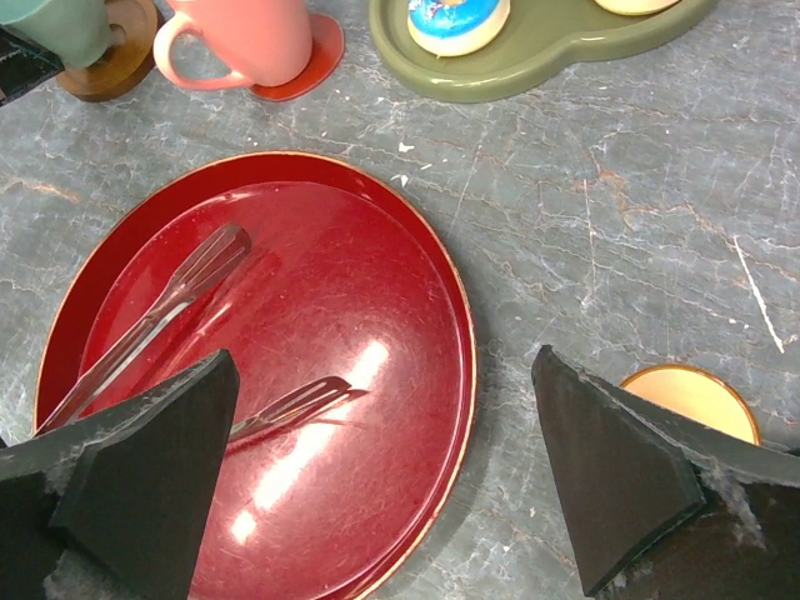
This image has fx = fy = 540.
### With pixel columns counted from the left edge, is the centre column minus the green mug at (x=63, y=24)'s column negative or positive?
positive

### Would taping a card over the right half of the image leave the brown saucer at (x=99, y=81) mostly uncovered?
yes

